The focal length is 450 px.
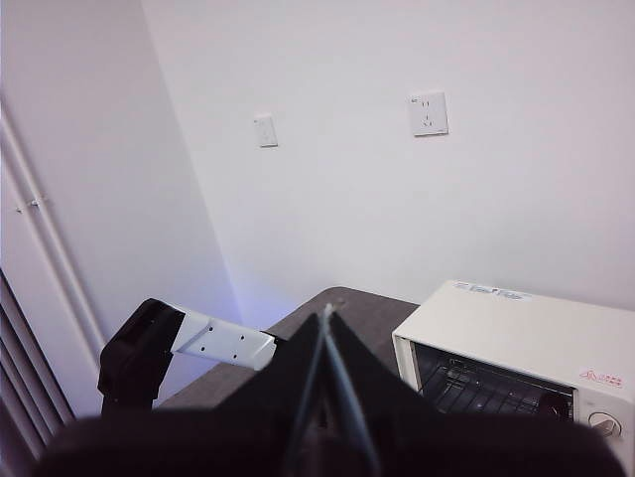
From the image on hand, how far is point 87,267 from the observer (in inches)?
56.84

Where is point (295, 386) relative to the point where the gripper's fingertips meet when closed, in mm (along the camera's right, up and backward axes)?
(-6, -3, 47)

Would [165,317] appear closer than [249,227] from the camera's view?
Yes

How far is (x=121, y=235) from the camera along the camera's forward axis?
1.50 m

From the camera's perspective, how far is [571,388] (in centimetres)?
59.5

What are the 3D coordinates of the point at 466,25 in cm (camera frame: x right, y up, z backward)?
(25.9, 38.9, -82.6)

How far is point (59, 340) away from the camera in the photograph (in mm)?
1411

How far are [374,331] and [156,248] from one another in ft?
2.89

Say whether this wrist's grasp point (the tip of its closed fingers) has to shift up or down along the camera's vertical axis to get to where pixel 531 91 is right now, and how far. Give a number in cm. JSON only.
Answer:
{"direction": "up", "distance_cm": 28.5}

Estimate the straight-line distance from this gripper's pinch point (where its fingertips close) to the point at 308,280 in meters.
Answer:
1.32

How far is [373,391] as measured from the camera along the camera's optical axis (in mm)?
86

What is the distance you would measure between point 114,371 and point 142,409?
5.2 cm

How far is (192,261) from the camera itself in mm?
1675

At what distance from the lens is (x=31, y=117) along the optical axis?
1278mm

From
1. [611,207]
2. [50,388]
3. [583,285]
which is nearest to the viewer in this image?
[611,207]

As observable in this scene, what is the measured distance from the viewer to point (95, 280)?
1.47 meters

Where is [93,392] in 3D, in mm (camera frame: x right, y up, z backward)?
(-772, -517, -1499)

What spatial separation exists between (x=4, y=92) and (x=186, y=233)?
673 mm

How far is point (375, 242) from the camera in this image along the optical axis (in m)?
1.19

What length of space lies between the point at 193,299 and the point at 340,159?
0.89m

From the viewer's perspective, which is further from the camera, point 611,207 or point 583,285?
point 583,285

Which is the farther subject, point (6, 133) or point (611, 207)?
point (6, 133)

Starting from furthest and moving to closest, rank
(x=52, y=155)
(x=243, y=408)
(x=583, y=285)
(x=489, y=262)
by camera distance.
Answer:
1. (x=52, y=155)
2. (x=489, y=262)
3. (x=583, y=285)
4. (x=243, y=408)

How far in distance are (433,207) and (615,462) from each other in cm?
100.7

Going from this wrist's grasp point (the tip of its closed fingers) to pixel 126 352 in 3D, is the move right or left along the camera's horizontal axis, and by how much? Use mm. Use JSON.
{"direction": "left", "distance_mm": 185}

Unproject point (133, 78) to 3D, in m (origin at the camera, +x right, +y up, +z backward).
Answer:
(-0.616, 0.510, -1.442)

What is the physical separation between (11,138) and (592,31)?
1.41m
